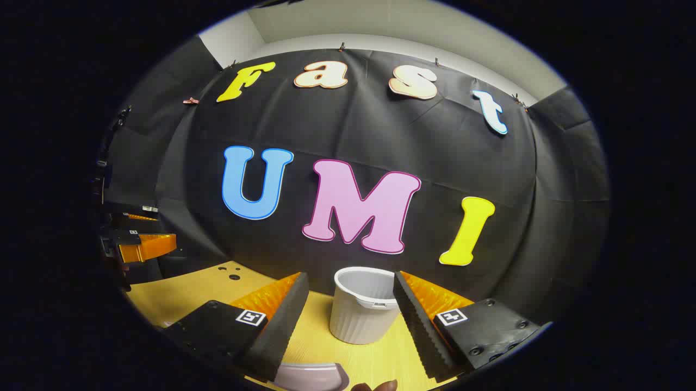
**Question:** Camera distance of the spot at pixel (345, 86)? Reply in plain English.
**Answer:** The z-distance from the camera to the spot at pixel (345, 86) is 50.0 cm.

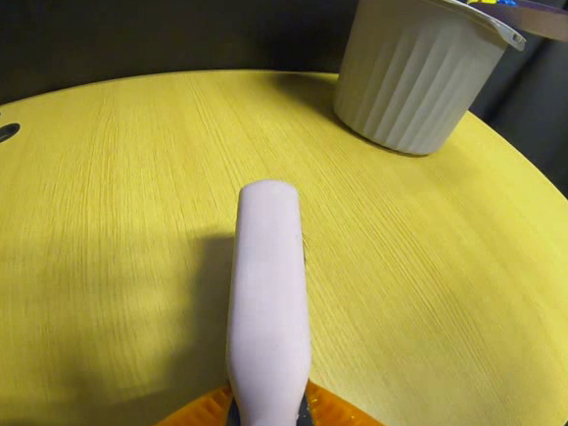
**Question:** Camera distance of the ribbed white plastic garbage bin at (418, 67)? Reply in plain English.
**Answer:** The z-distance from the camera to the ribbed white plastic garbage bin at (418, 67) is 25.5 cm.

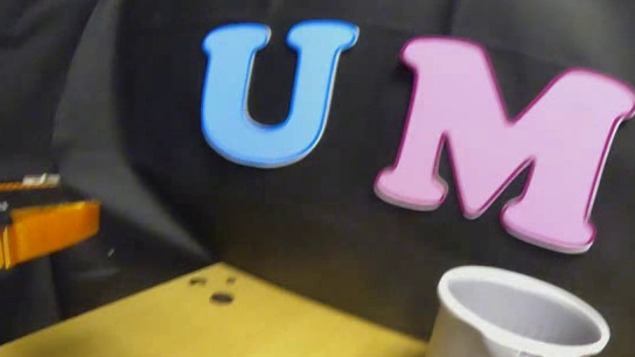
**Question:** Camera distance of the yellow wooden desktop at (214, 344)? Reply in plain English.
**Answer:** The z-distance from the camera to the yellow wooden desktop at (214, 344) is 55.4 cm.

